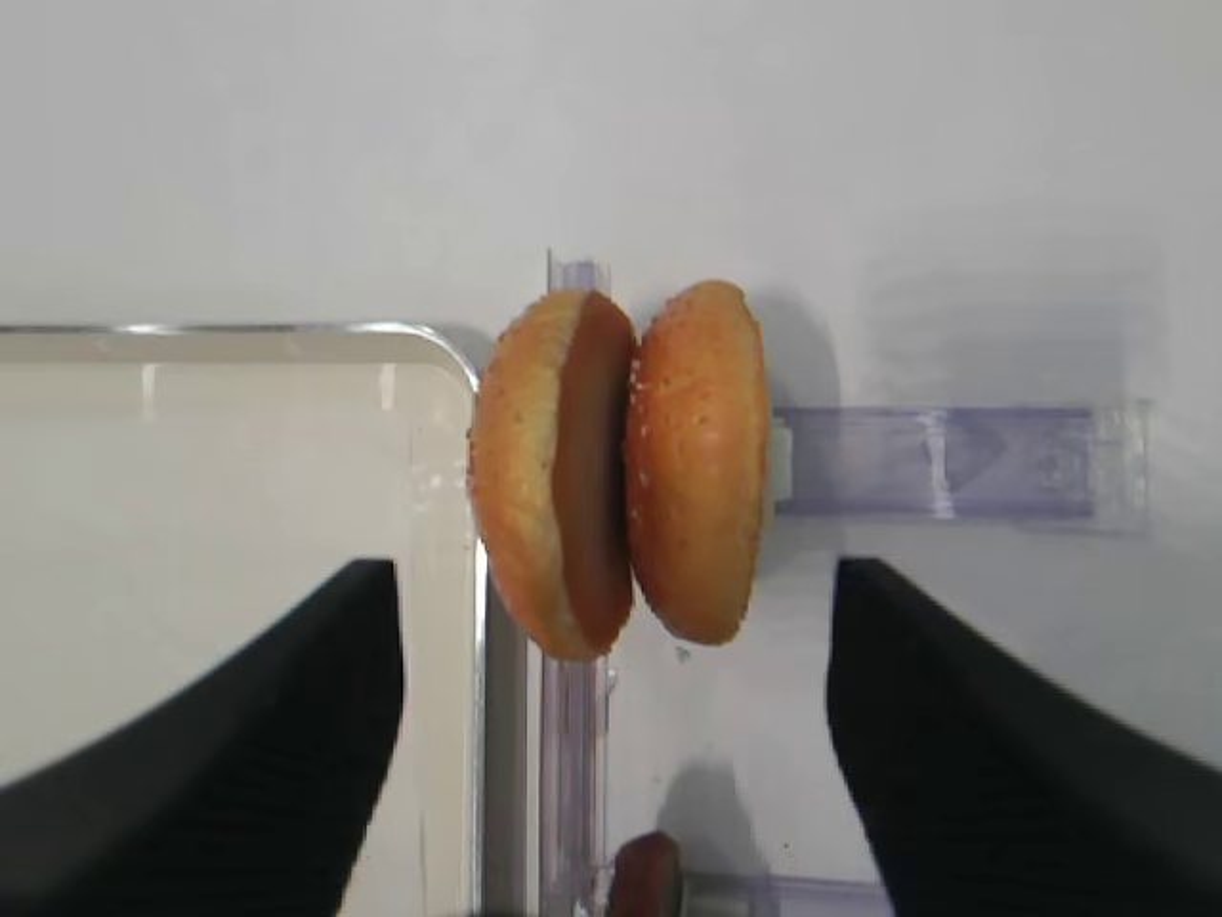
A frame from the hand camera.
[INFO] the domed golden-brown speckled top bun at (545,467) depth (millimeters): 197
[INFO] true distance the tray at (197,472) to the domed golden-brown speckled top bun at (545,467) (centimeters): 18.5
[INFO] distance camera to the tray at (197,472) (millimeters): 328
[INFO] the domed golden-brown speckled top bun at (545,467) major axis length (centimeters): 8.6
